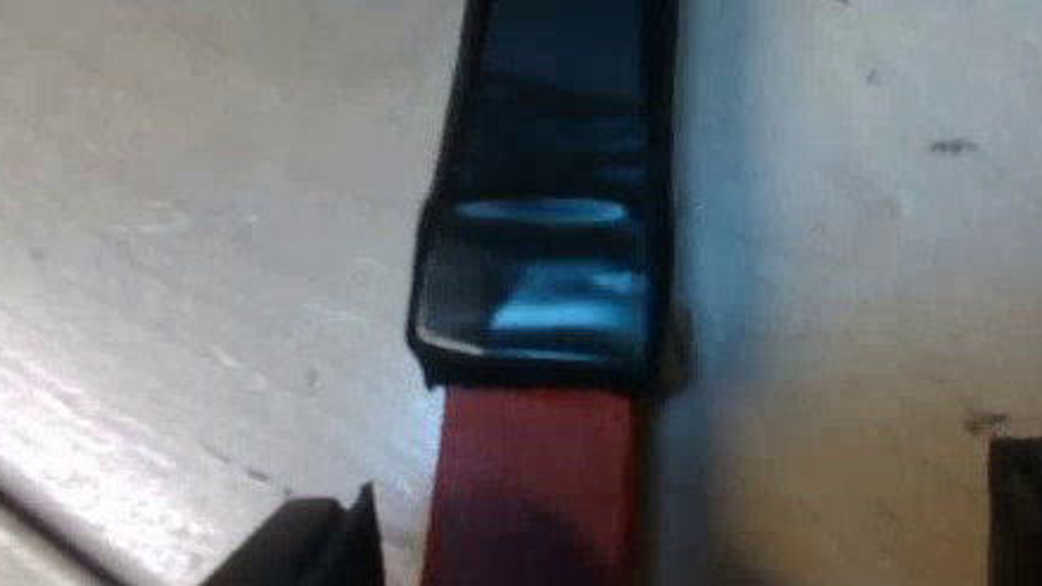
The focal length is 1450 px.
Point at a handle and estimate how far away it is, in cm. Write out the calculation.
Pixel: (544, 262)
Edge pixels: (465, 12), (676, 31)
Apparent span = √((676 - 465)² + (31 - 12)²) = 212 px
True span ≈ 2.1 cm
Depth = focal length · true span / apparent span = 1450 · 2.1 / 212 = 14.4 cm
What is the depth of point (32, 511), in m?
0.162
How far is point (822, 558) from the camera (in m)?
0.164
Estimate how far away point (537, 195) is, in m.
0.141
